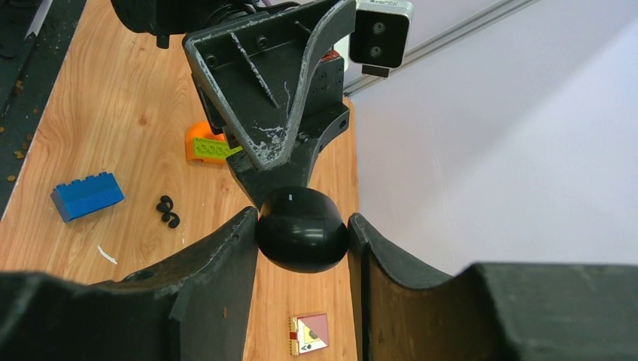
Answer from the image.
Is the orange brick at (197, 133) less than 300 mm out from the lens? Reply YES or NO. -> NO
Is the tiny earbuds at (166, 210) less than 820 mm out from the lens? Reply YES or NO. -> YES
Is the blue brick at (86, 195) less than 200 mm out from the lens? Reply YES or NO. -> NO
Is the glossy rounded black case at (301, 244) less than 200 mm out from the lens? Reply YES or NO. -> YES
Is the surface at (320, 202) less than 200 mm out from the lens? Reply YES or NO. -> YES
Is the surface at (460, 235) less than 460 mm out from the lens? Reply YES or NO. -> NO
